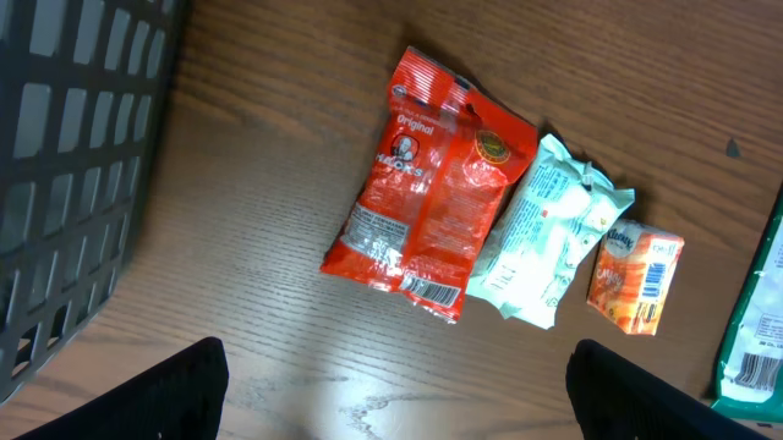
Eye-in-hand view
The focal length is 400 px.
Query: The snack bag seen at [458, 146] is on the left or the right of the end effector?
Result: To line up with the snack bag seen at [458, 146], the gripper must shift right.
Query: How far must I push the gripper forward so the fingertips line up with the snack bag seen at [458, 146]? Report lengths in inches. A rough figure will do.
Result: Ignoring sideways offset, the snack bag seen at [458, 146] is ahead of the fingertips along the gripper's axis by 7 in.
